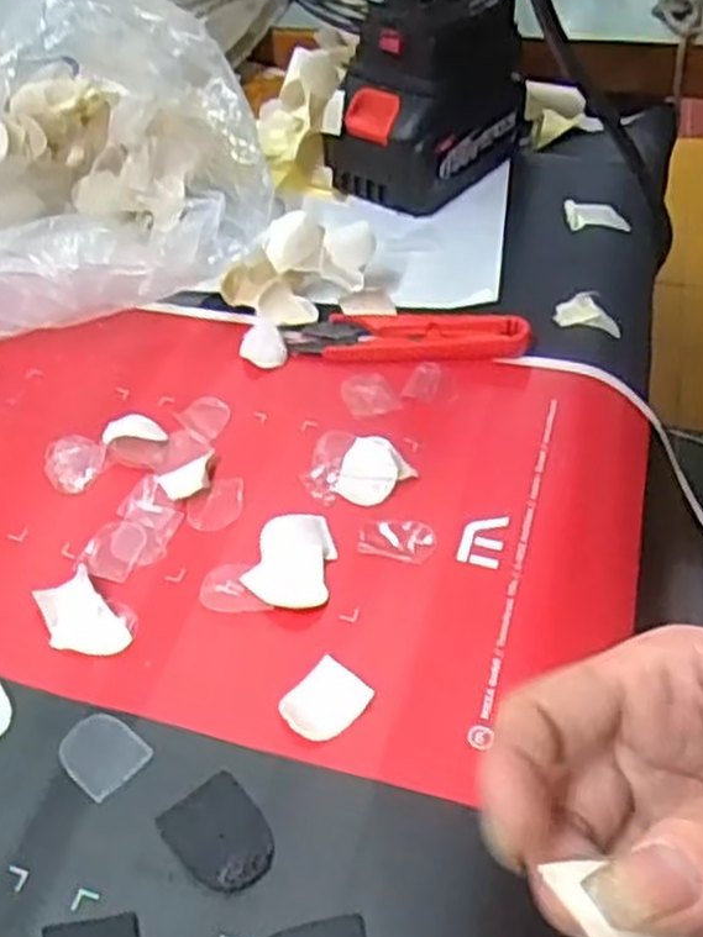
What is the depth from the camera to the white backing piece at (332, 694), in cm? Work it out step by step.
Edge pixels: (295, 734), (355, 674)
Physical size across the view ≈ 2.9 cm
Size in the image = √((355 − 295)² + (734 − 674)²) = 85 px
Focal length ≈ 950 px
Distance from the camera = focal length × physical size ÷ size in the image = 950 × 2.9 ÷ 85 = 32.4 cm
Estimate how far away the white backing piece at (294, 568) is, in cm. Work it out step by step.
Edge pixels: (290, 514), (290, 611)
Physical size across the view ≈ 3.8 cm
Size in the image = 611 − 514 = 97 px
Distance from the camera = focal length × physical size ÷ size in the image = 950 × 3.8 ÷ 97 = 37.2 cm
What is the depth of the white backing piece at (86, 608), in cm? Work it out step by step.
Edge pixels: (76, 568), (124, 651)
Physical size across the view ≈ 3.6 cm
Size in the image = √((124 − 76)² + (651 − 568)²) = 96 px
Distance from the camera = focal length × physical size ÷ size in the image = 950 × 3.6 ÷ 96 = 35.6 cm
